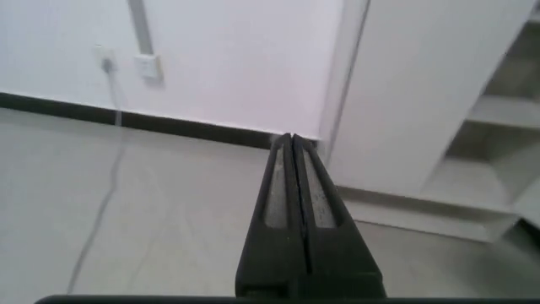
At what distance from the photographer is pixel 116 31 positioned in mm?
670

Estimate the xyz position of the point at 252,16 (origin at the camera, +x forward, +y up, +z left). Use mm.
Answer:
(601, 308, 29)

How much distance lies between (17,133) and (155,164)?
0.462 m

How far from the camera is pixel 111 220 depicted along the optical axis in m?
0.629

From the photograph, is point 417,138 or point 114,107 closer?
point 417,138

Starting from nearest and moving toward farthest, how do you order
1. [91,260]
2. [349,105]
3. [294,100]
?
[349,105]
[91,260]
[294,100]

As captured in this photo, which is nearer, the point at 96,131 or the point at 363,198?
the point at 363,198

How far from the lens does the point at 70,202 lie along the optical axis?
2.168ft

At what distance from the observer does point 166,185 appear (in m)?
0.702

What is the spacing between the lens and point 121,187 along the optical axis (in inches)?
27.41

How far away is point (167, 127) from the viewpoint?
815 millimetres

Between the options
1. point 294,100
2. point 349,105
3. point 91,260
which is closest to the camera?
point 349,105

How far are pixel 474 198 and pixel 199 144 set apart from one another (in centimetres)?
69.2

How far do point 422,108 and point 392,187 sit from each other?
189 mm

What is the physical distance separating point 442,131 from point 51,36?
93.5 centimetres

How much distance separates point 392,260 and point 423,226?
0.128 meters

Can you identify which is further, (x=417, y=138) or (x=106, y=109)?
(x=106, y=109)

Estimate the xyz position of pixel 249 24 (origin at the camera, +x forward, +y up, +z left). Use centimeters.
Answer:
(61.2, 29.4, 3.7)

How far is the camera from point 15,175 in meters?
0.713

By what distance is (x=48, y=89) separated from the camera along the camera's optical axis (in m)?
0.816

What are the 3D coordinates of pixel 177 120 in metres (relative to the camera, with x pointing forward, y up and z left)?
(0.796, 0.104, 0.257)

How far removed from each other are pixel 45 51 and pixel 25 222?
0.453 meters

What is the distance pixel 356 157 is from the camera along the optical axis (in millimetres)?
524
